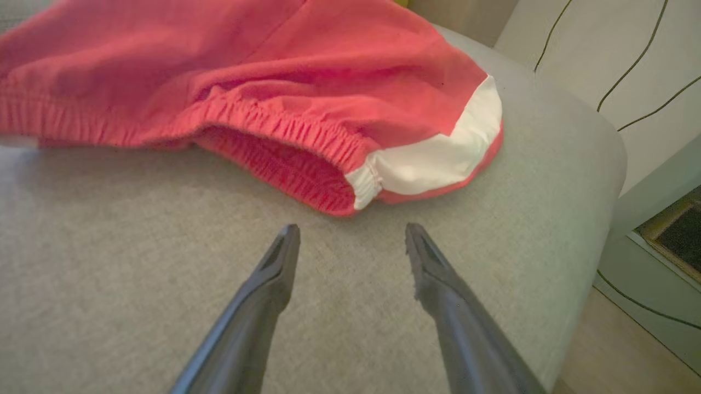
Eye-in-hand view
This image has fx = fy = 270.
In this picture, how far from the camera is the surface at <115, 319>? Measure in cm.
9.8
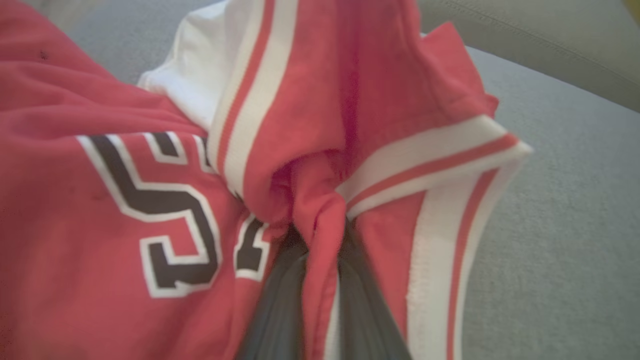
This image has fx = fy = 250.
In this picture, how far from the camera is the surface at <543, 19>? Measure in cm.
32.9
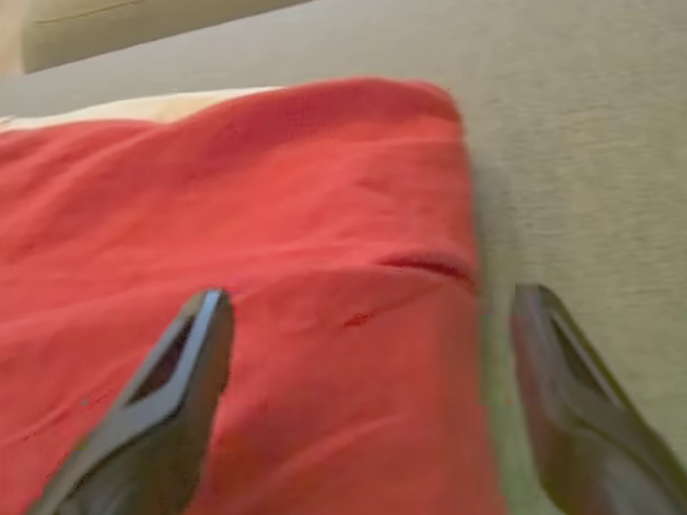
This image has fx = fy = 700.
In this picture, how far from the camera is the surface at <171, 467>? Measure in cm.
8.2
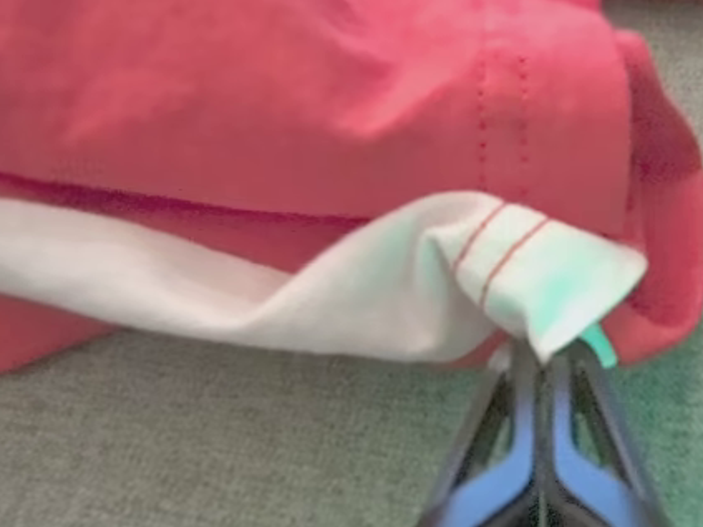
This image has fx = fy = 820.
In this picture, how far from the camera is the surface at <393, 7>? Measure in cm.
11.9
